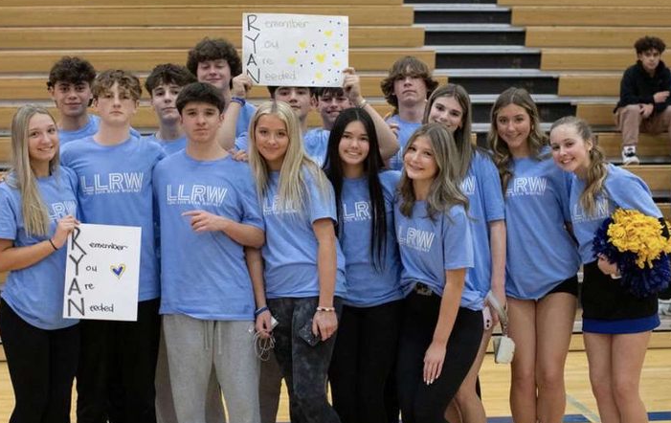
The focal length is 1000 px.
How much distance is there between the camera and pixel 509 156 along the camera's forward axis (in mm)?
3781

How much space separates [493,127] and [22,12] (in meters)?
5.64

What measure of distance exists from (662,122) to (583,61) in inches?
47.6

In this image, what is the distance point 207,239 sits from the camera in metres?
3.40

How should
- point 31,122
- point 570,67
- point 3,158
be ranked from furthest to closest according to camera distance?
1. point 570,67
2. point 3,158
3. point 31,122

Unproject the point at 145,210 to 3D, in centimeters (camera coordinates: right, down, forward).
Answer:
(-67, 0, 350)

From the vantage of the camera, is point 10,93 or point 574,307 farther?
point 10,93

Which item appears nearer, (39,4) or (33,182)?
(33,182)

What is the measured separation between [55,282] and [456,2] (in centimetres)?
649

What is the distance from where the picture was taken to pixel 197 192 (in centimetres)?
340

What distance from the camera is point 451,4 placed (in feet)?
29.8

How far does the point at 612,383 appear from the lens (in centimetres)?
365

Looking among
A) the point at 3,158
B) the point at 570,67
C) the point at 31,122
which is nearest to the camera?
the point at 31,122

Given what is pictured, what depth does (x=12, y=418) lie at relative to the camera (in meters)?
3.35

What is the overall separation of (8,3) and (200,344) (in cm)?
601

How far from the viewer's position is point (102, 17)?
8303mm

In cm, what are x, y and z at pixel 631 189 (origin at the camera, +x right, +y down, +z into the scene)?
(105, -8, 359)

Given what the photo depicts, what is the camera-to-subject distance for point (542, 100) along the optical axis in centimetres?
791

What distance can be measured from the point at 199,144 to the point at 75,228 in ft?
1.67

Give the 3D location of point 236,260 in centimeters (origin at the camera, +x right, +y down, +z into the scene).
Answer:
(-34, 17, 344)

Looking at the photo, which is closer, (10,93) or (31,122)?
(31,122)

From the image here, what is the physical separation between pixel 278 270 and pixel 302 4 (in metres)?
5.54

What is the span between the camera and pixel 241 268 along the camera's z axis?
3.45 meters
